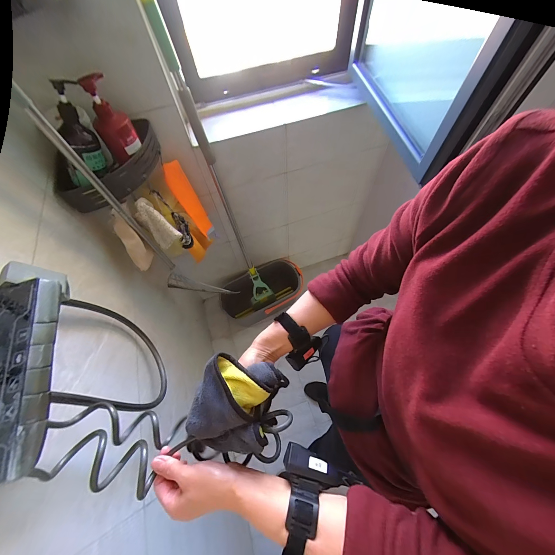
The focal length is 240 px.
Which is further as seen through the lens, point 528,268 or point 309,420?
point 309,420

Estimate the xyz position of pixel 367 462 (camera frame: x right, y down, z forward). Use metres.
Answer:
(0.147, 0.303, 0.393)

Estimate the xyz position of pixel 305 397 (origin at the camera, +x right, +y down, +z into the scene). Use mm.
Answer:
(138, 595, 1189)

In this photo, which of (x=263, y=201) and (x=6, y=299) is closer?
(x=6, y=299)

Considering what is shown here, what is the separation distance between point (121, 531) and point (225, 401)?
35.1cm

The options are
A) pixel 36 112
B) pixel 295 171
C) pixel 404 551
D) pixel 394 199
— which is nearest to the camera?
pixel 404 551

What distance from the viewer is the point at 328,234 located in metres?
1.348

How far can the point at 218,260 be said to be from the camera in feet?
3.787

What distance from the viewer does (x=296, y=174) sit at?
0.925 m

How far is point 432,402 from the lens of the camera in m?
0.213

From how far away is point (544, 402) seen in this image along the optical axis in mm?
142

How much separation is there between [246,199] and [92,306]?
629 mm

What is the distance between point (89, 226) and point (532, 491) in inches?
32.18

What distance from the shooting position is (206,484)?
0.293m

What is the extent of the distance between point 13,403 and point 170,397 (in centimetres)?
53.9

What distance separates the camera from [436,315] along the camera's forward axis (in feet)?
0.715

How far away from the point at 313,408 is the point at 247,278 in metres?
0.733

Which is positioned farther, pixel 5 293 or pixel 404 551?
pixel 5 293

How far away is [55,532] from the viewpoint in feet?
1.045

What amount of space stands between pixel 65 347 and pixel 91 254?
0.248 metres

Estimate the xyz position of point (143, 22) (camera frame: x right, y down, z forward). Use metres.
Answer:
(-0.285, -0.543, 0.511)

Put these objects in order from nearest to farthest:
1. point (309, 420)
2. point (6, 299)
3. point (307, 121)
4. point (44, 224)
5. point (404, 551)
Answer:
point (404, 551) < point (6, 299) < point (44, 224) < point (307, 121) < point (309, 420)

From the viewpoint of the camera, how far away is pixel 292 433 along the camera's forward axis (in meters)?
1.134
